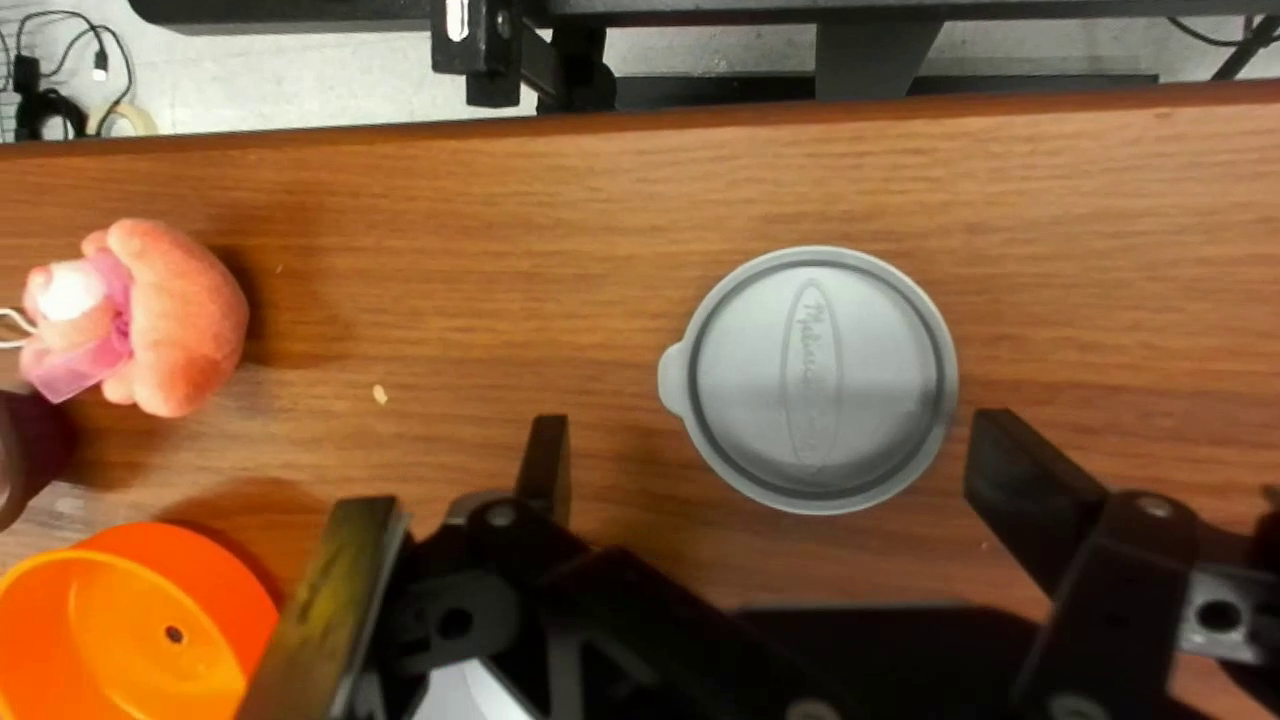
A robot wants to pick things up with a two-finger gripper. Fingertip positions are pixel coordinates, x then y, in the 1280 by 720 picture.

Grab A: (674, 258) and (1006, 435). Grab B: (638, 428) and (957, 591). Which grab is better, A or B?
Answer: A

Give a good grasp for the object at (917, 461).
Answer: [[656, 291], [974, 470]]

